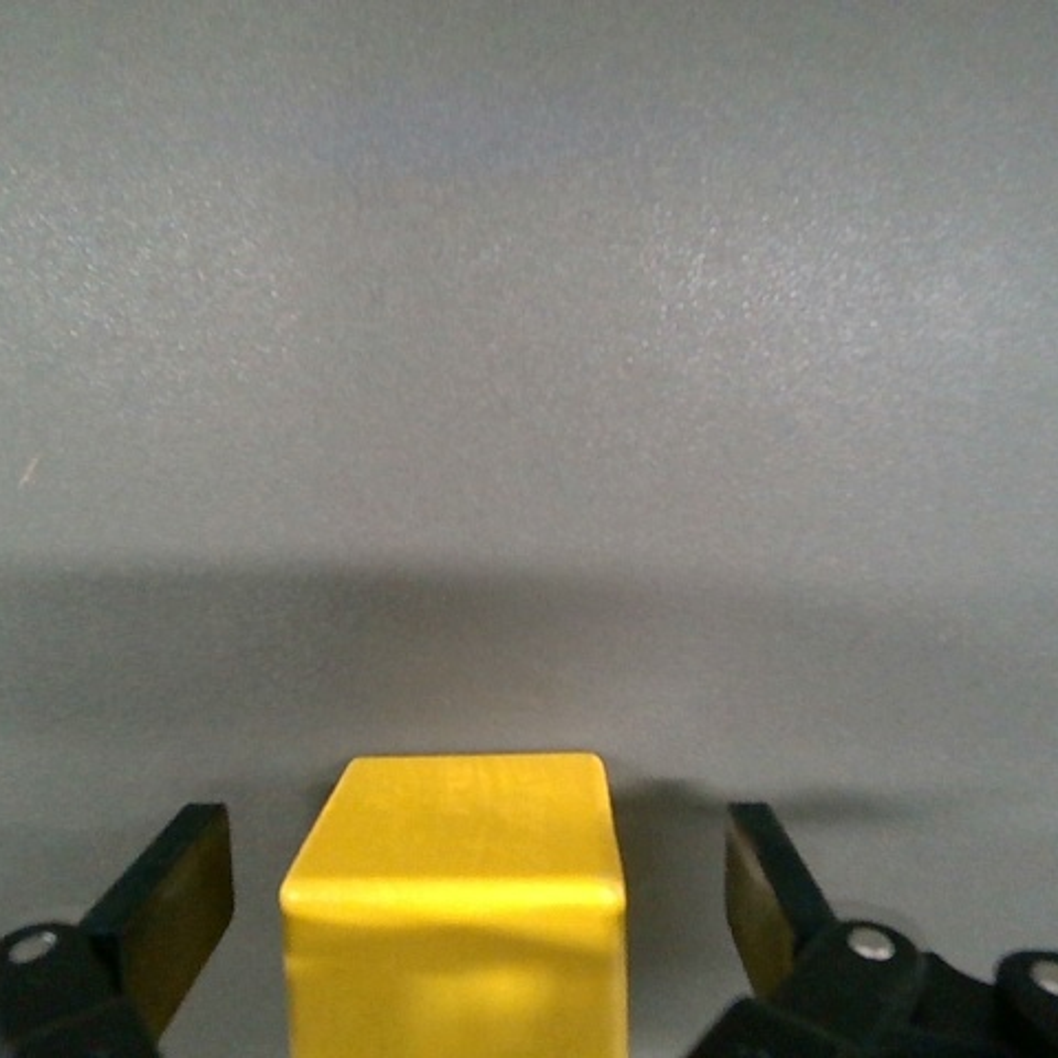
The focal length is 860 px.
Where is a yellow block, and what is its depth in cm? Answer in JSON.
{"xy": [455, 882], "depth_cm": 11.3}
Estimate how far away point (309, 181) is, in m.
0.157
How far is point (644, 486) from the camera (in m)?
0.162
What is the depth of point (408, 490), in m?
0.162
